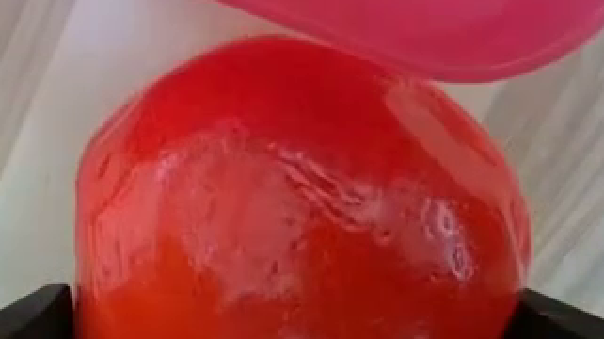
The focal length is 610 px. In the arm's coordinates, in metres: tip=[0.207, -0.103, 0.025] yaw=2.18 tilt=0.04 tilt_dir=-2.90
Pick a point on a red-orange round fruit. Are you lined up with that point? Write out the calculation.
Red-orange round fruit: at (294, 279)
Where the gripper would land: (280, 316)
Error right in the image ≈ 0.000 m
Error up in the image ≈ 0.017 m
Image right, in the arm's axes = (cos(yaw), sin(yaw)) = (cos(2.18), sin(2.18)) = (-0.572, 0.820)
Image up, in the arm's axes = (-sin(yaw), cos(yaw)) = (-0.820, -0.572)
Move = error right × image right + error up × image up = 0.000 × (-0.572, 0.820) + 0.017 × (-0.820, -0.572) = (-0.014, -0.010) m
Goal = tip + move = (0.207, -0.103) + (-0.014, -0.010) = (0.193, -0.113) m
Distance to move = √((-0.014)² + (-0.010)²) = 0.017 m
Lined up (within 0.02 m)? 0.017 < 0.02, so yes
